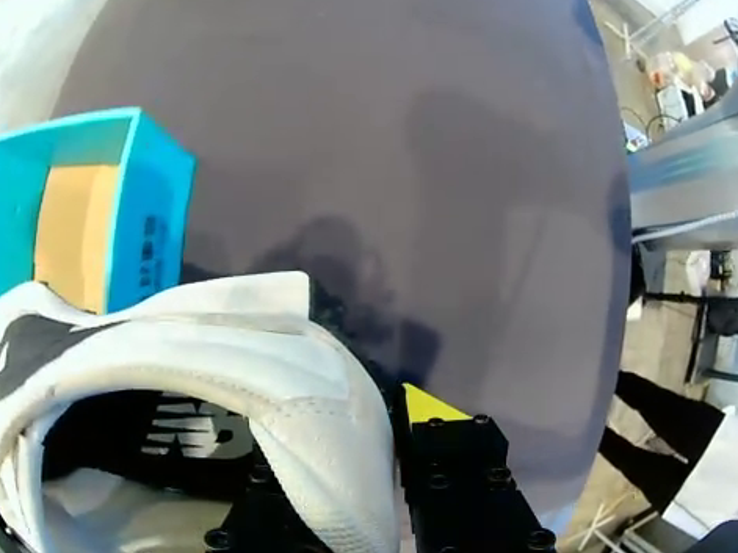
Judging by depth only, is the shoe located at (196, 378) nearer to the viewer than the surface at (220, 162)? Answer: Yes
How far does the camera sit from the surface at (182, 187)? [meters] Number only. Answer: 0.318
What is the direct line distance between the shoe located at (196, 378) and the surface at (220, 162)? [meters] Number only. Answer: 0.337
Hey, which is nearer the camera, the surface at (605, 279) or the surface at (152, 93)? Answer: surface at (152, 93)
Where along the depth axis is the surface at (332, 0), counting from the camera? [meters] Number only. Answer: 0.354
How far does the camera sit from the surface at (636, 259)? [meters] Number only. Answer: 0.874
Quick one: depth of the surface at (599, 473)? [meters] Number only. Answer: 1.294
